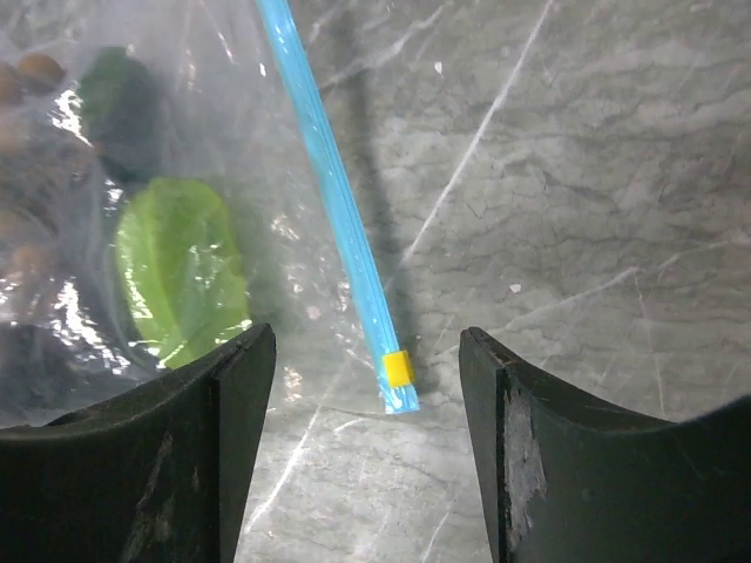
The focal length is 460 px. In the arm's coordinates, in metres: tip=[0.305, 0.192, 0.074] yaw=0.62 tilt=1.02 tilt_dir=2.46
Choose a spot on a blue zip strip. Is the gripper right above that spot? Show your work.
Blue zip strip: at (400, 399)
Spot straight below the gripper: (432, 326)
Offset right in the image ≈ -0.009 m
Offset up in the image ≈ -0.030 m
Image right, in the arm's axes = (cos(yaw), sin(yaw)) = (cos(0.62), sin(0.62)) = (0.814, 0.581)
Image up, in the arm's axes = (-sin(yaw), cos(yaw)) = (-0.581, 0.814)
Move = offset right · image right + offset up · image up = -0.009 · (0.814, 0.581) + (-0.030) · (-0.581, 0.814) = (0.010, -0.030) m
Goal = tip + move = (0.305, 0.192) + (0.010, -0.030) = (0.315, 0.162) m
Distance to move = √(0.010² + (-0.030)²) = 0.032 m
Lined up (within 0.02 m)? 0.032 ≥ 0.02, so no
